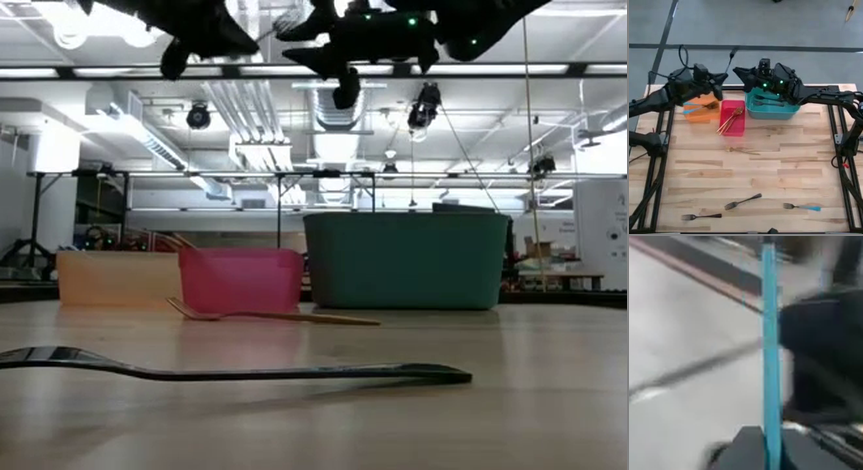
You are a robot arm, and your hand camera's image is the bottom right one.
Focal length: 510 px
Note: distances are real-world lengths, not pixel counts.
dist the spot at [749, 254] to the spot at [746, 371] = 210 cm
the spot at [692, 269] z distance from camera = 384 cm
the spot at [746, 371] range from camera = 267 cm
